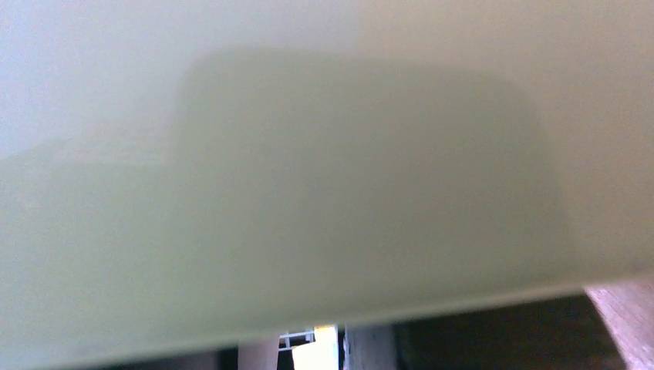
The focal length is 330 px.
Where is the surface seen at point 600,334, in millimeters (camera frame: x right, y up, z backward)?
(26, -14, -30)

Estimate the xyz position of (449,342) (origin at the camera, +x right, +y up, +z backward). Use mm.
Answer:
(11, -14, -30)

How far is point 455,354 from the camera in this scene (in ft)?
0.096

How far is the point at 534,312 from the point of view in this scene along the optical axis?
0.103 feet

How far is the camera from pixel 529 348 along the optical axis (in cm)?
2.9

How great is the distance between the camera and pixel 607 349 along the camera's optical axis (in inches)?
1.16

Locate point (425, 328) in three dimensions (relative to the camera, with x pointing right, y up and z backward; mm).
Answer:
(9, -14, -31)

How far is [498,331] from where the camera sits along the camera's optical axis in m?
0.030

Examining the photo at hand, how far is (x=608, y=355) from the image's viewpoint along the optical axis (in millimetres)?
29

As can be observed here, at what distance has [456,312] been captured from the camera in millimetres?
32

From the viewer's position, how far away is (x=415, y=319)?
32mm

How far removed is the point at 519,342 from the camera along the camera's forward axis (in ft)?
0.097
